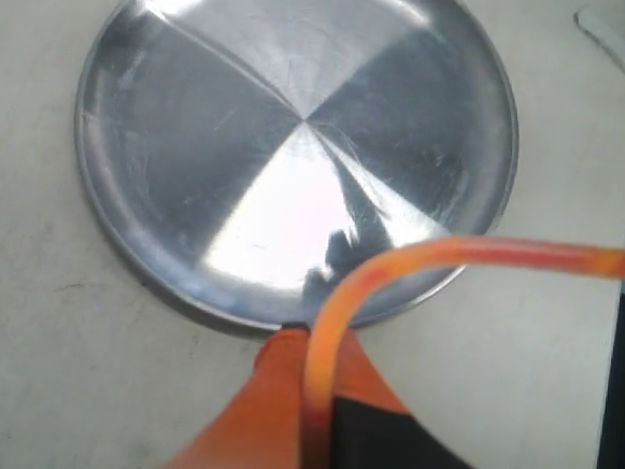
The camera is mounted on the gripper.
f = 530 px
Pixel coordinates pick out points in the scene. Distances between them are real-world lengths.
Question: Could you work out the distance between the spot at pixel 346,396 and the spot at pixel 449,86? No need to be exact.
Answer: Around 286 mm.

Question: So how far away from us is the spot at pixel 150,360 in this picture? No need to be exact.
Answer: Around 278 mm.

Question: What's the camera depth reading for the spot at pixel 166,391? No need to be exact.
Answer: Around 274 mm.

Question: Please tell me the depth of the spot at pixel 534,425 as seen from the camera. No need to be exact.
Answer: Around 289 mm.

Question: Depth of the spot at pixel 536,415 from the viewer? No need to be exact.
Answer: Around 290 mm.

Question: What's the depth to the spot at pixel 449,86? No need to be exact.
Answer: Around 333 mm.

